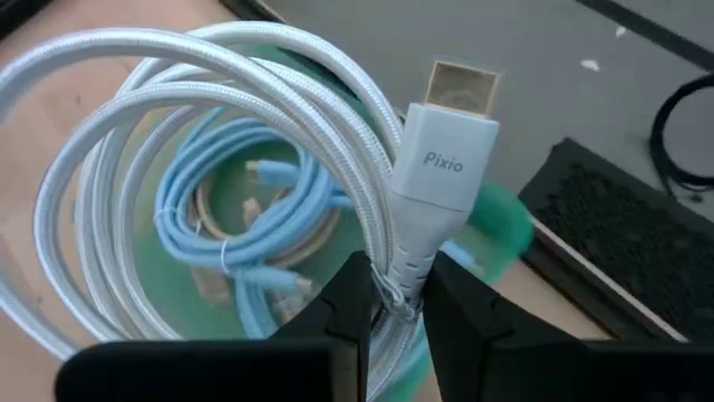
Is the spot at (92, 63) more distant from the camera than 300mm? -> Yes
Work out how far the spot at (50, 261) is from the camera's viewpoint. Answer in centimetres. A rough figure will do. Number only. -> 12
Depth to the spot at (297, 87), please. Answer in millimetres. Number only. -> 98
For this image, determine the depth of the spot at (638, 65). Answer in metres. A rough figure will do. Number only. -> 1.22
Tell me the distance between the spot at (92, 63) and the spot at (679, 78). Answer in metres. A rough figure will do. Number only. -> 1.58
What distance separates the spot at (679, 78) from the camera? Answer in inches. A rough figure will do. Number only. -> 46
